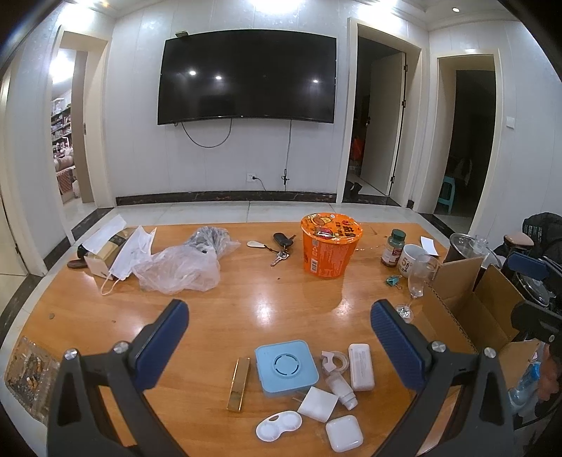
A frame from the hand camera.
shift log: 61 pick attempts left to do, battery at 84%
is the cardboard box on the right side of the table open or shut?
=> open
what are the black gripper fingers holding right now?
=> nothing
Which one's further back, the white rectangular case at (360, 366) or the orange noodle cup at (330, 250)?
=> The orange noodle cup
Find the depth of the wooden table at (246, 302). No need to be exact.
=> 40 centimeters
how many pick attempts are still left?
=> There are 61 pick attempts left.
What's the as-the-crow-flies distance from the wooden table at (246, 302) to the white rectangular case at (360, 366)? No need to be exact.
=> 24 centimeters
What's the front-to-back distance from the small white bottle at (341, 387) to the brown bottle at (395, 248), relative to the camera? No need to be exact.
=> 25 centimeters
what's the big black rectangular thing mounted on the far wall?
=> a TV screen
